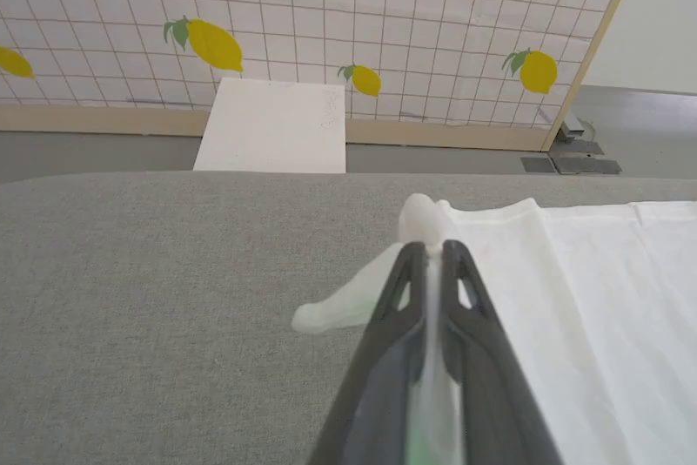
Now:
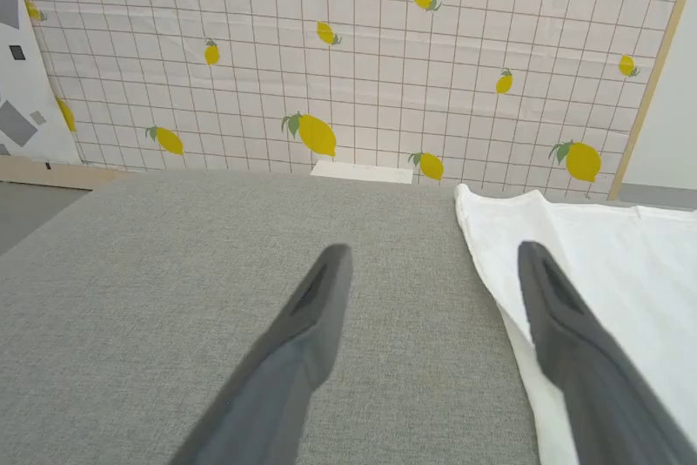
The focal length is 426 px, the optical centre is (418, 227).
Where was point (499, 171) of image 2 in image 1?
[446, 84]
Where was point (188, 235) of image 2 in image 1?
[73, 349]
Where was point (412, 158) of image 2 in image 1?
[343, 71]
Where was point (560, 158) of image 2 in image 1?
[515, 68]
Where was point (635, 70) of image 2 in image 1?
out of view
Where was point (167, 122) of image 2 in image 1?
[0, 37]
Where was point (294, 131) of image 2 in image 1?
[183, 42]
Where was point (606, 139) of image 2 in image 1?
[566, 47]
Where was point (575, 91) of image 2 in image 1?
out of view
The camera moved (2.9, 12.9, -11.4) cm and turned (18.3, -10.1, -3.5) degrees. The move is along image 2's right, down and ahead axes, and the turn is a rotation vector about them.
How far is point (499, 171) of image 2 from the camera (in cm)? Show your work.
Same point in image 1: (446, 84)
Lens distortion: small
Corrected for the turn = (446, 84) rotated by (-18.3, 10.1, 3.5) degrees = (525, 228)
Disparity in y = 228 - 171 = 57 px
Pixels from centre = 228 - 227 = 1 px
Depth = (focal length * move down - pixels from centre * move ahead) / disparity = (426 * 12.9 - 1 * (-11.4)) / 57 = (5495.4 - (-11.4)) / 57 = 5506.8 / 57 = 96.6 cm
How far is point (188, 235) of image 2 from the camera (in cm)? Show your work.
Same point in image 1: (73, 349)
Lens distortion: too large to triangulate
Depth: about 35.1 cm
